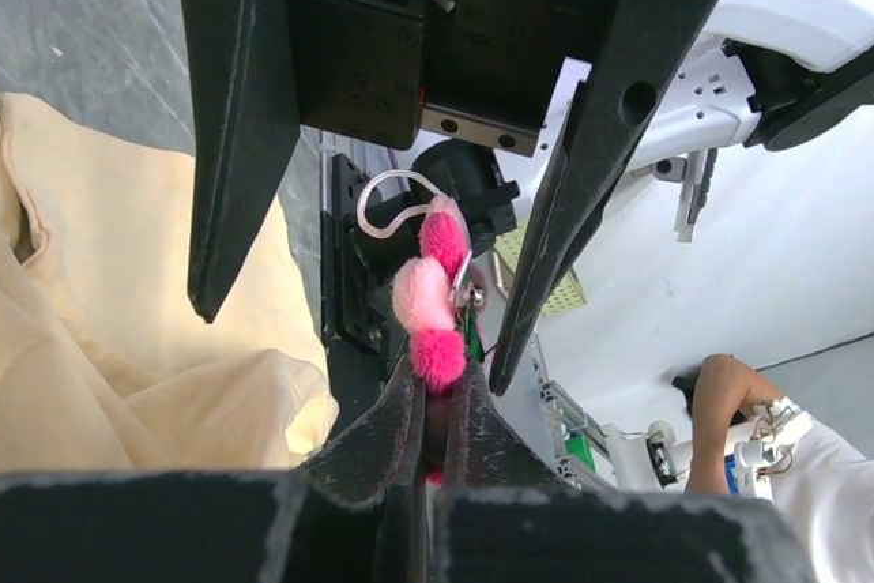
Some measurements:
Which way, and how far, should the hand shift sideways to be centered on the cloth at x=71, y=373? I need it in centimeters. 14 cm left
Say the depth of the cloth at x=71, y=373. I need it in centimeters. 21 cm
